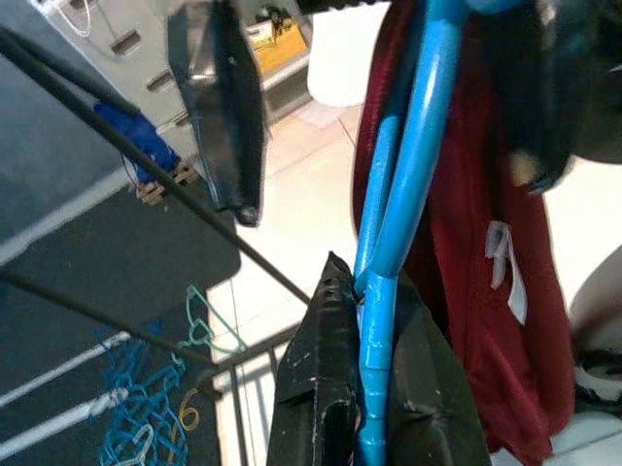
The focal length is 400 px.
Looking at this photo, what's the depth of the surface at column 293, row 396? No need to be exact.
0.07 m

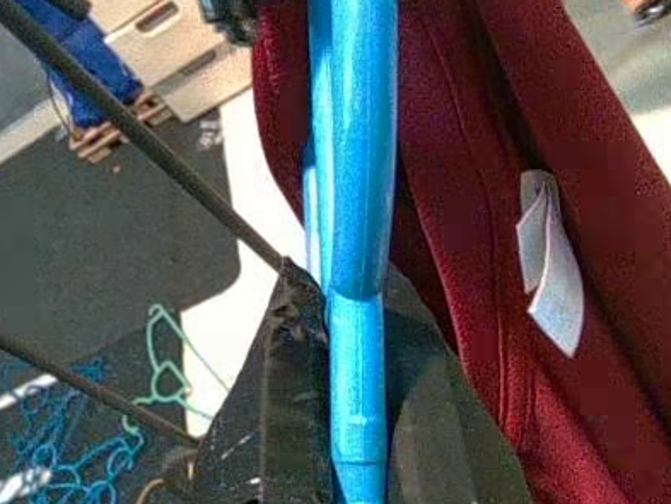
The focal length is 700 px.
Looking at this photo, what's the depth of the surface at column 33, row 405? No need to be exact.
1.30 m

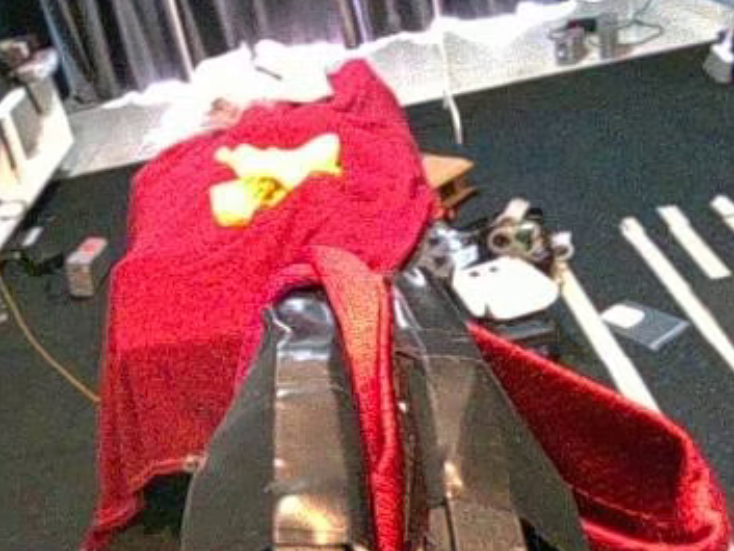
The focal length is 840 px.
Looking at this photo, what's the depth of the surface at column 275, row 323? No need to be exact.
0.08 m

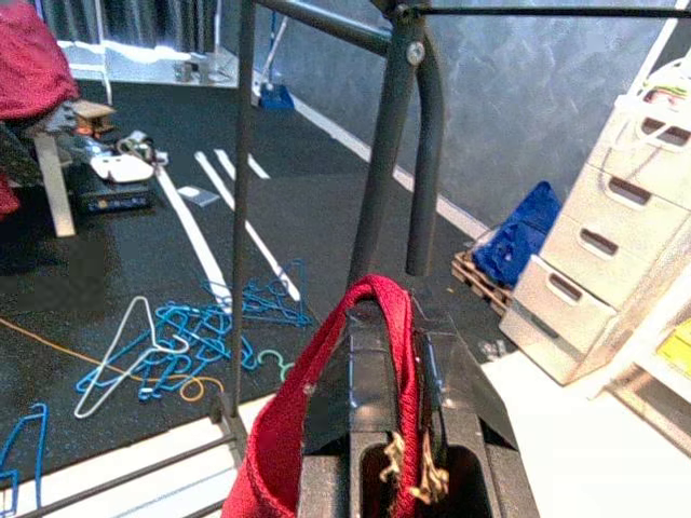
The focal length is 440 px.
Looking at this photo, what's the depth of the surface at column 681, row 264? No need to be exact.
1.17 m

